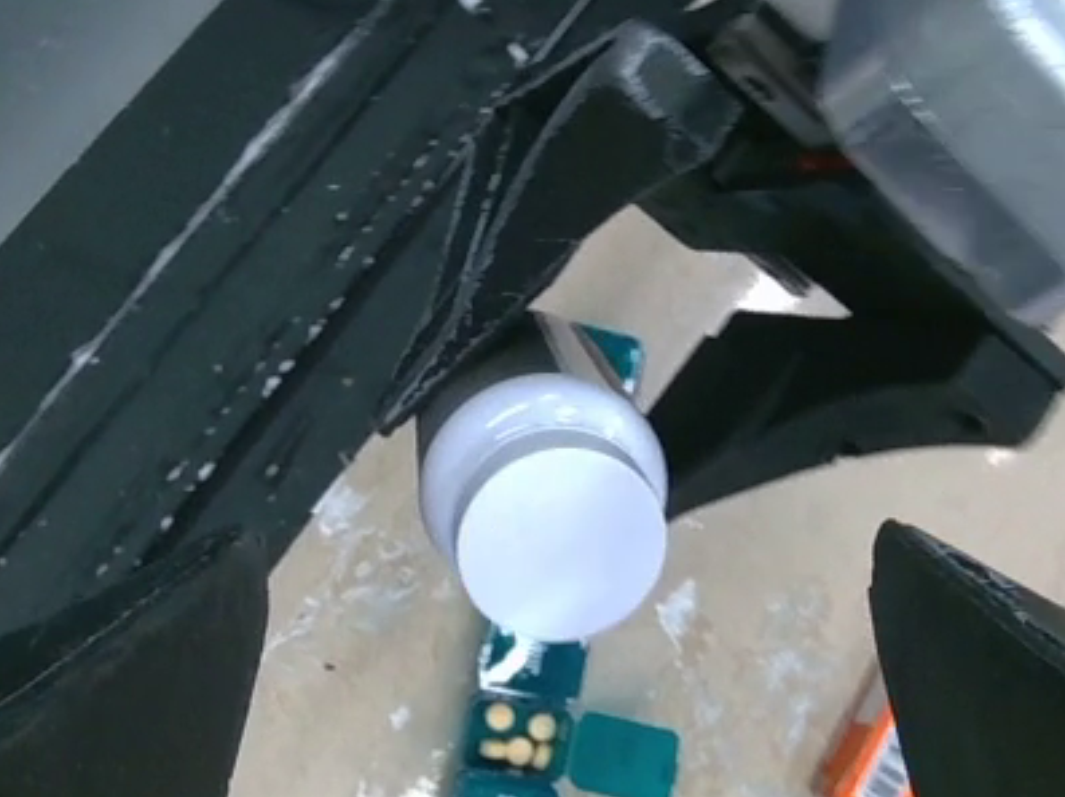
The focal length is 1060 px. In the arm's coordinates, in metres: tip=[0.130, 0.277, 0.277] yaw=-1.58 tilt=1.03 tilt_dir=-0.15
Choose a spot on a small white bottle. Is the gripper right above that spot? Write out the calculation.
Small white bottle: at (540, 460)
Going straight down, the gripper lands at: (517, 552)
Offset right in the picture: about 0.003 m
Offset up in the picture: about 0.016 m
Picture right, in the arm's axes = (cos(yaw), sin(yaw)) = (cos(-1.58), sin(-1.58)) = (-0.009, -1.000)
Picture up, in the arm's axes = (-sin(yaw), cos(yaw)) = (1.000, -0.009)
Move = offset right * picture right + offset up * picture up = 0.003 * (-0.009, -1.000) + 0.016 * (1.000, -0.009) = (0.016, -0.003) m
New position = tip + move = (0.130, 0.277) + (0.016, -0.003) = (0.146, 0.274) m
Length of the move = sqrt(0.016^2 + (-0.003)^2) = 0.016 m
Lined up (within 0.02 m)? 0.016 < 0.02, so yes
